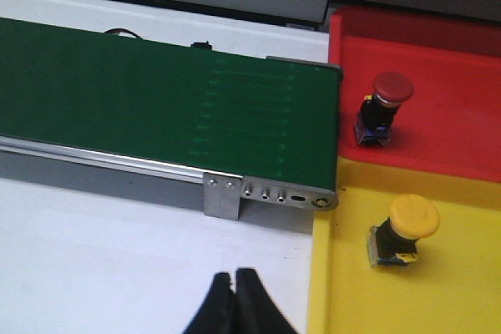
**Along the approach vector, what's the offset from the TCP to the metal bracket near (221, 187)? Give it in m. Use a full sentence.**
In the gripper's forward direction, the gap from the tips to the metal bracket near (221, 187) measures 0.23 meters.

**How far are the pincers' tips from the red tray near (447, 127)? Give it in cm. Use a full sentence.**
Distance from the claw tips to the red tray near (447, 127) is estimated at 44 centimeters.

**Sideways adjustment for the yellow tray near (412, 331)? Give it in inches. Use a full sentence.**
Laterally, the yellow tray near (412, 331) lies away from the gripper tips by 6 inches to the right.

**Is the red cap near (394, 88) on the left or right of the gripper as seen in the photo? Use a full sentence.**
Relative to the end effector, the red cap near (394, 88) falls on the right.

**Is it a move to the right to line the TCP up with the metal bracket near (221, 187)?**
no

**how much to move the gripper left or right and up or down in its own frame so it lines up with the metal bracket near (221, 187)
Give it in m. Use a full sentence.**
To center the metal bracket near (221, 187) on the tool axis, the gripper moves 0.01 meters to the left and 0.05 meters down.

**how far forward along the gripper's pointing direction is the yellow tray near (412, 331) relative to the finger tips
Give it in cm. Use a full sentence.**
Looking down the gripper's axis, the fingertips are behind the yellow tray near (412, 331) by 18 centimeters.

